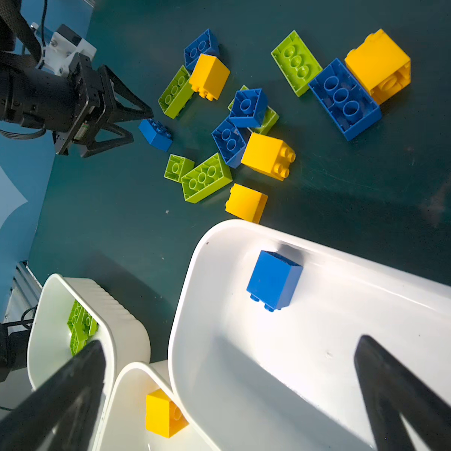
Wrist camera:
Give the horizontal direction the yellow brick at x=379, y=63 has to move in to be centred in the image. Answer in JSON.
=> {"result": "left"}
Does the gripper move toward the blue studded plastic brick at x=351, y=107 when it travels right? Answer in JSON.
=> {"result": true}
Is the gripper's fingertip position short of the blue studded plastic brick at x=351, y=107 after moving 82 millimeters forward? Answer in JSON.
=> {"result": true}
